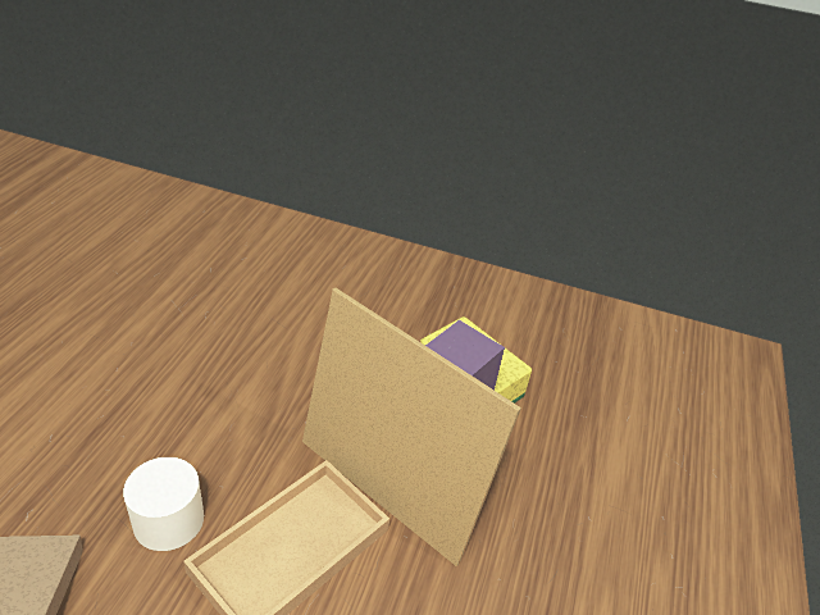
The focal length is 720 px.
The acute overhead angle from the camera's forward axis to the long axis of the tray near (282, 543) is 40°.
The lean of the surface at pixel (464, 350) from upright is 90°.
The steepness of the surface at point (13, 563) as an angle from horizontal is 16°.
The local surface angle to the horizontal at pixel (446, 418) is 78°.
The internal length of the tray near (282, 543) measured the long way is 12.5 centimetres.
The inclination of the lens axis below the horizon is 40°.
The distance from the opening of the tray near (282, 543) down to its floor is 1.3 centimetres.
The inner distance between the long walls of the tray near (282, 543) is 6.6 centimetres.
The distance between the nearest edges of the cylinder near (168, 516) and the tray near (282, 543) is 1.9 centimetres.
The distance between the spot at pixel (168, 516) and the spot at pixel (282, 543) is 8.7 centimetres.
